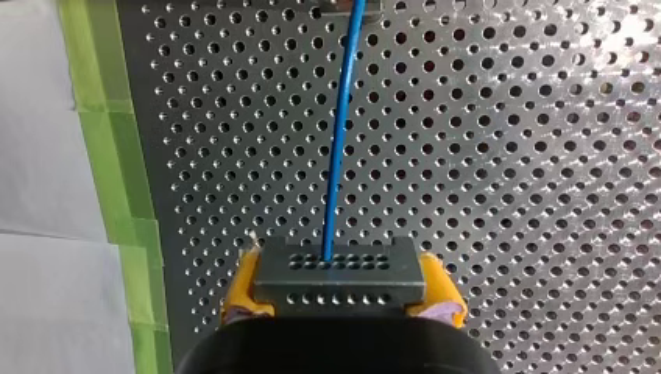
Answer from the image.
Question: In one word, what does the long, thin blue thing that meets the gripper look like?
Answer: Cable

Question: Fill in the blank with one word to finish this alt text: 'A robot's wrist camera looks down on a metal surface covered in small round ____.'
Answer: Holes

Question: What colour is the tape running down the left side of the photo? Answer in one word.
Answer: Green

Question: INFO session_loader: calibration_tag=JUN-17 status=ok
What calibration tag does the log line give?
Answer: The calibration tag is JUN-17.

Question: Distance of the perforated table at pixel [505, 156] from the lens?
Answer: About 35.0 cm.

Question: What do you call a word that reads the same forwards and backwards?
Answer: A word that reads the same in both directions is called a palindrome.

